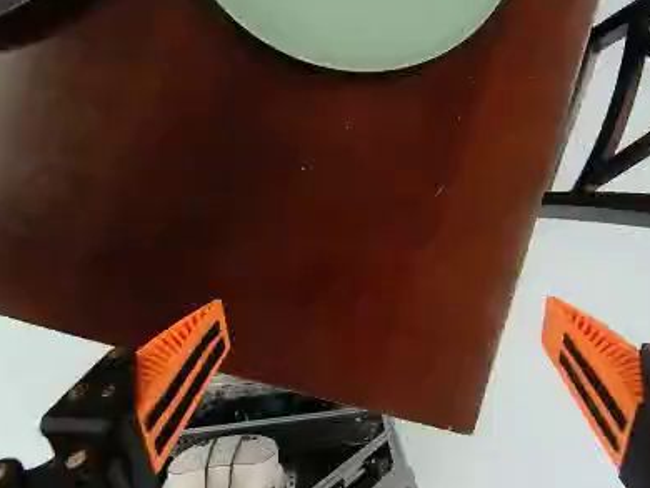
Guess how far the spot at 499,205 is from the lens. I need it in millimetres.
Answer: Approx. 301 millimetres.
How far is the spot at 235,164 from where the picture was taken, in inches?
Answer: Approx. 11.9 inches.
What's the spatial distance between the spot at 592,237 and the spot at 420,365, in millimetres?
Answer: Approx. 953 millimetres.
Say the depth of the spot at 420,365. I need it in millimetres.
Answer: Approx. 311 millimetres.
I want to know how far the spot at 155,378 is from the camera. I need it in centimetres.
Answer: Approx. 13.9 centimetres.
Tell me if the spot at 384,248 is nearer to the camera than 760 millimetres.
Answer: Yes.
